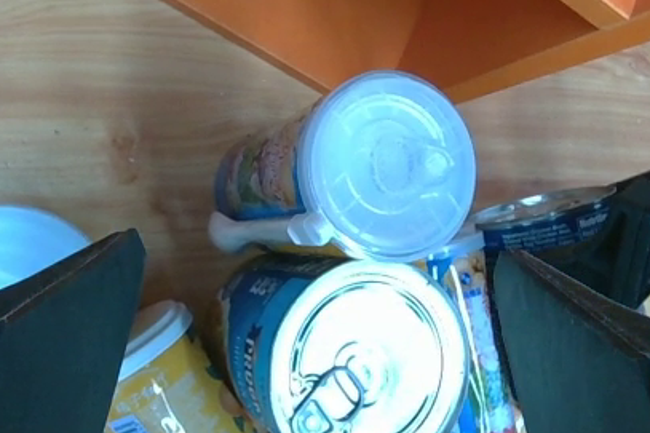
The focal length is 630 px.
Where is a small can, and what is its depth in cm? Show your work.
Location: (347, 353)
Opposite edges: (226, 361), (465, 381)
Apparent span = sqrt((465 - 226)^2 + (381 - 361)^2) = 240 px
True span: about 9.9 cm
Depth = focal length * true span / apparent span = 630 * 9.9 / 240 = 26.0 cm
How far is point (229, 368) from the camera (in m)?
0.274
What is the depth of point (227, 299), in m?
0.297
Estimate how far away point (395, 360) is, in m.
0.244
